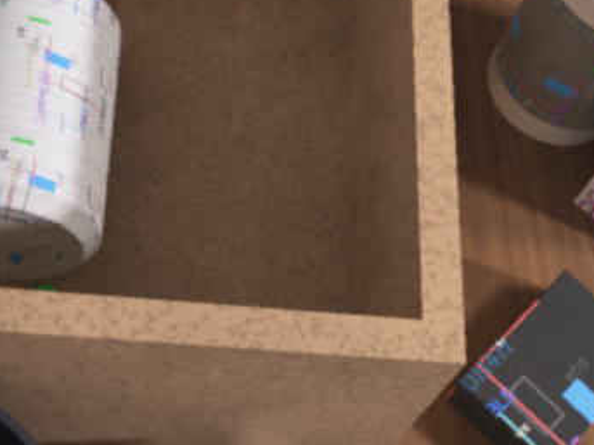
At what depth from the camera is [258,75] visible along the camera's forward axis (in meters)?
0.532

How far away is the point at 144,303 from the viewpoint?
1.136 ft

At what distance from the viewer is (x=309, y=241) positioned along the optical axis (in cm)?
49.7

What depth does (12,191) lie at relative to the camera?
0.402 meters

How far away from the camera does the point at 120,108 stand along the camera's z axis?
0.512 meters

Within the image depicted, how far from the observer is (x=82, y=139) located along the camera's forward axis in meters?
0.428

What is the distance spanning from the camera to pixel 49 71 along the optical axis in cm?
42.7
